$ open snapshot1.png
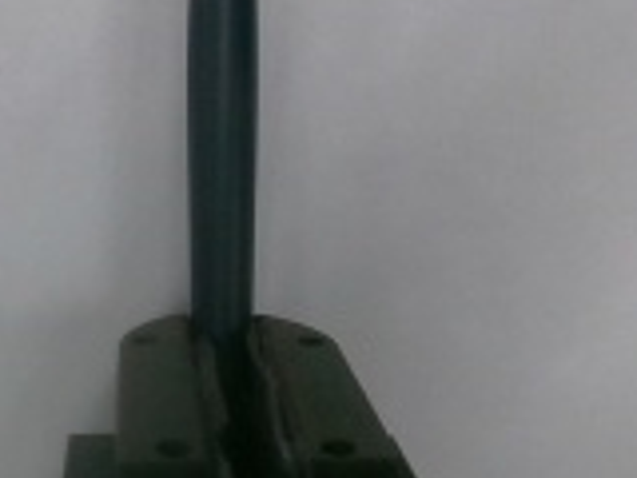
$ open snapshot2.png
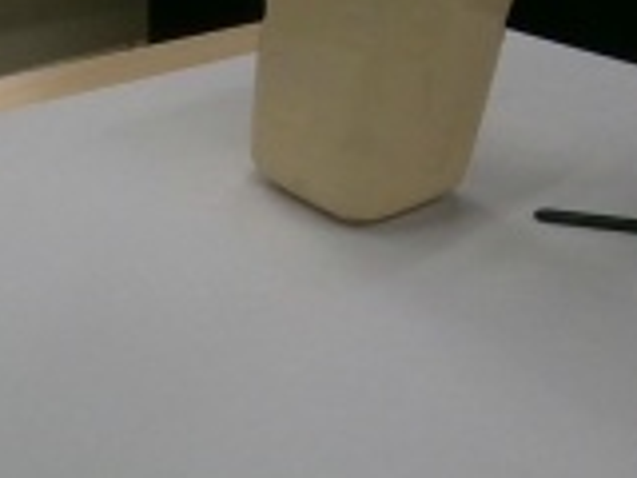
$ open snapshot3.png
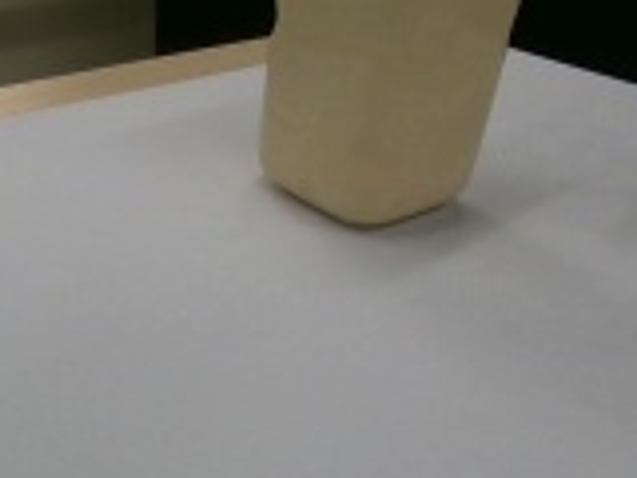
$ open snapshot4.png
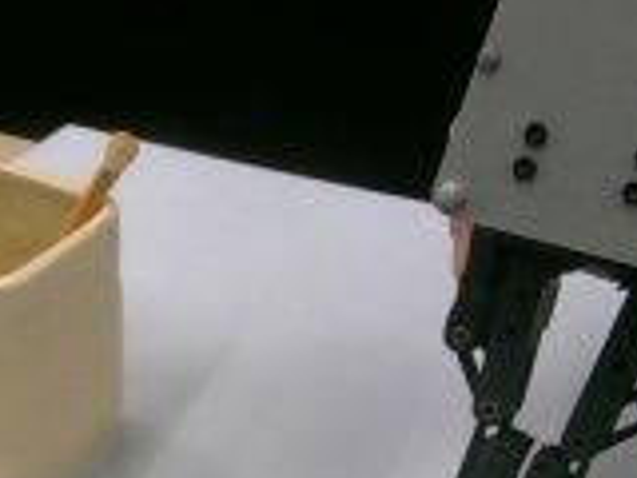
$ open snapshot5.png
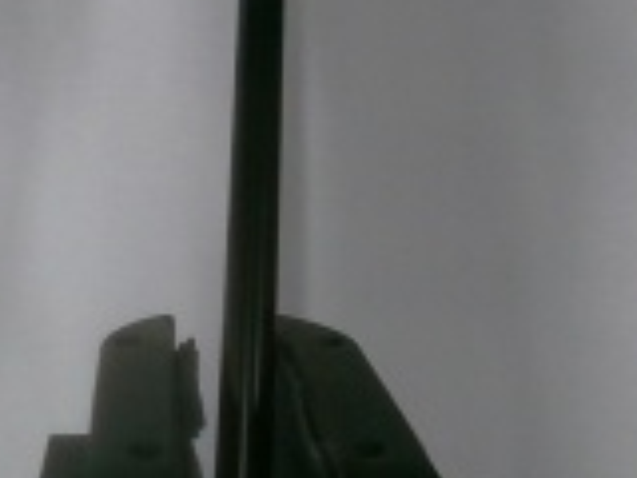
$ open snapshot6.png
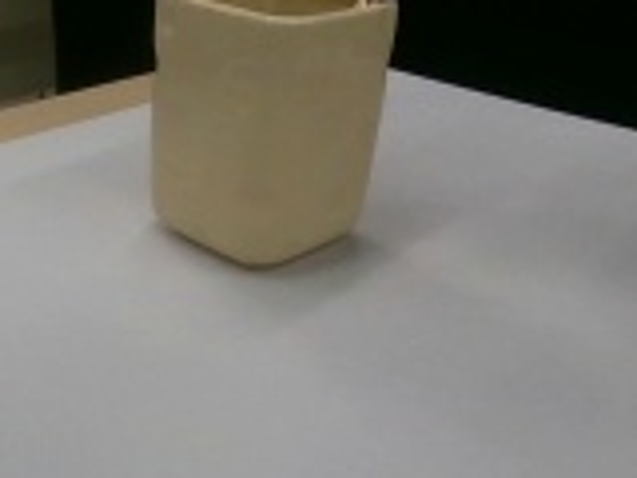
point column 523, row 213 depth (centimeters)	49
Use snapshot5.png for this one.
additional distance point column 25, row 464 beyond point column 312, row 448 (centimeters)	6
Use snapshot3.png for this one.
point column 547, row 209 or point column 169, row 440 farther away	point column 547, row 209
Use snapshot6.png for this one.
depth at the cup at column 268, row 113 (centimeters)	36
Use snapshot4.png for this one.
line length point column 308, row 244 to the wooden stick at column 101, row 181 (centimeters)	23
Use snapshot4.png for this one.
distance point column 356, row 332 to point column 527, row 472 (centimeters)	21
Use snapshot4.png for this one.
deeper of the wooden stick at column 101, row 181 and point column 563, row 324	point column 563, row 324
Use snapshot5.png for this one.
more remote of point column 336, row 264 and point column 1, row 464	point column 336, row 264
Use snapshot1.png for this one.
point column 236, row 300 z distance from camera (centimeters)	9
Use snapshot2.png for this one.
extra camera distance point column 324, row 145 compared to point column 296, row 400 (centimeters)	10
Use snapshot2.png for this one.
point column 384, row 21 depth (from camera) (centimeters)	35
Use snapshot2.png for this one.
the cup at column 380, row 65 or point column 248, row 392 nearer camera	point column 248, row 392
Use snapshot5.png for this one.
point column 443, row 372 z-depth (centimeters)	17
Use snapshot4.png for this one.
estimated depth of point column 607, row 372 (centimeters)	24
